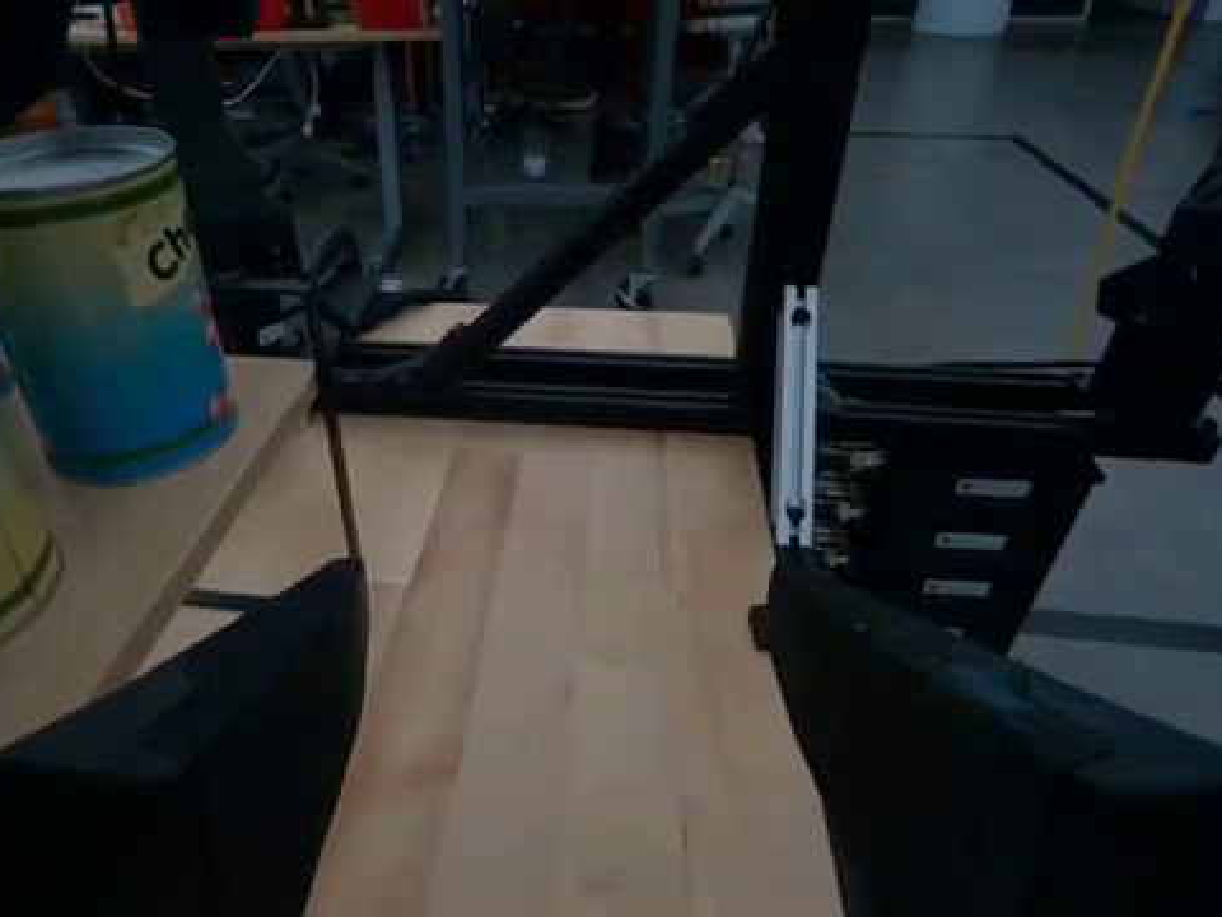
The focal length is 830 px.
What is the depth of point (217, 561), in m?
0.46
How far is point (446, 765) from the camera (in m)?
0.35
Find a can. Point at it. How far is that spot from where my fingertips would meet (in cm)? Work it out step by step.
Where the fingertips would meet: at (586, 609), depth ~ 11.0 cm
Can: at (64, 205), depth ~ 22.7 cm
Ahead = object depth - fingertip depth = 22.7 - 11.0 = 11.7 cm
Right of the fingertips ~ -13.3 cm
Down from the fingertips ~ -9.1 cm
Straight-line distance = sqrt(ahead**2 + right**2 + down**2) = sqrt(11.7**2 + (-13.3)**2 + (-9.1)**2) = 19.9 cm
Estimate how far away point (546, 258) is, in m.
0.51
